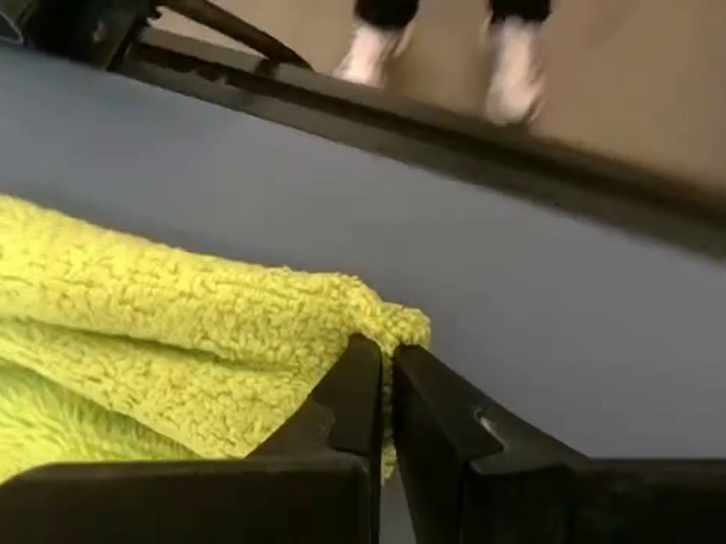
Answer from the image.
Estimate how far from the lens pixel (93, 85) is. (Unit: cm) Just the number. 13
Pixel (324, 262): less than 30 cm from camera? yep
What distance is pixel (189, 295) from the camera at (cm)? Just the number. 11
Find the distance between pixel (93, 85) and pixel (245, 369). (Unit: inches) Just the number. 3
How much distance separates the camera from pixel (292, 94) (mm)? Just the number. 125
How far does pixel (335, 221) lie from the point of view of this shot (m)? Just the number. 0.12
